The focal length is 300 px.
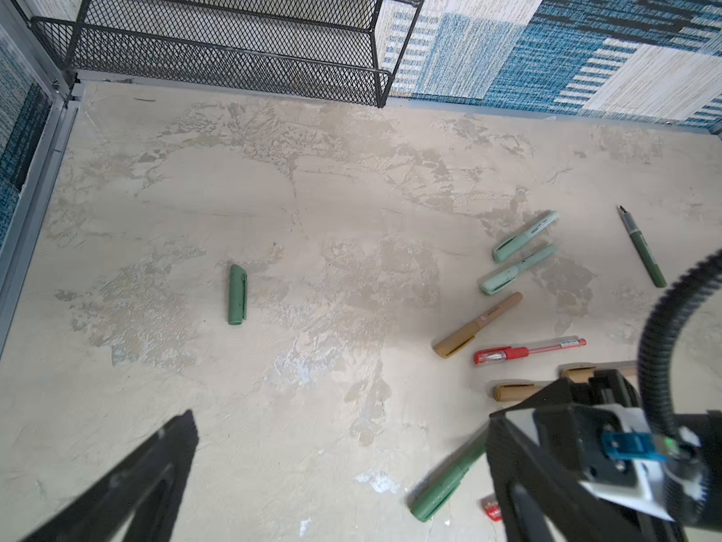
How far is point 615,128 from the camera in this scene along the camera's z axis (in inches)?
22.87

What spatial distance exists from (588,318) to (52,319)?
1.930 feet

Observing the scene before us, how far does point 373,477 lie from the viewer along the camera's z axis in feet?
0.926

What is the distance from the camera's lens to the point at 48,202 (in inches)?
11.55

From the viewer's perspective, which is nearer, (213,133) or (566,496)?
(566,496)

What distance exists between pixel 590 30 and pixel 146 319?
68.9 cm

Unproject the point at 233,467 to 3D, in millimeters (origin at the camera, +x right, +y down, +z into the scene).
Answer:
(-111, 157, 257)

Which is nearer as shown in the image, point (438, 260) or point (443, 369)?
point (443, 369)

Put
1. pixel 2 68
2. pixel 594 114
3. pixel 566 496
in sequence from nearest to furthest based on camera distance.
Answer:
pixel 566 496, pixel 2 68, pixel 594 114

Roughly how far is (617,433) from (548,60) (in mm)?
540

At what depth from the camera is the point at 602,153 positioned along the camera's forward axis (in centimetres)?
54.2

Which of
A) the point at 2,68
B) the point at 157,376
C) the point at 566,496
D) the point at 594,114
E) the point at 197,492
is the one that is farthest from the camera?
the point at 594,114

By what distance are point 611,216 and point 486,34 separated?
0.317 metres

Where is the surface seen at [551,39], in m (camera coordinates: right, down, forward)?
(0.285, -0.326, 0.466)

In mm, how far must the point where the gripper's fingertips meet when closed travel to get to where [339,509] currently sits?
225

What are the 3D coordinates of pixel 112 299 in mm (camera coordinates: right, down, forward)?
(-241, 26, 278)

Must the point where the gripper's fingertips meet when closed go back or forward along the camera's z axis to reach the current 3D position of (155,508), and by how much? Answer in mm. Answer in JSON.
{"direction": "back", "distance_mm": 17}

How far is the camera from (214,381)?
0.904 feet

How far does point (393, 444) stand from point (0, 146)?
522 mm

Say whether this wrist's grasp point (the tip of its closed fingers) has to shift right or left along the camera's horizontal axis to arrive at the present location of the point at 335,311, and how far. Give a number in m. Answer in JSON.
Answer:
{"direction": "left", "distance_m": 0.022}

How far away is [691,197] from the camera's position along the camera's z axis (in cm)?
55.3

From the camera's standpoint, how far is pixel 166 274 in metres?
0.298

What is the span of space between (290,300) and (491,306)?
239 millimetres

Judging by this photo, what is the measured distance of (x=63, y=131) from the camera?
325mm

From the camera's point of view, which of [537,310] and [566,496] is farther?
[537,310]

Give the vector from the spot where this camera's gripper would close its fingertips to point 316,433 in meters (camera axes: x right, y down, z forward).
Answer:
(-0.035, 0.092, 0.187)

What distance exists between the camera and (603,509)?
65 mm
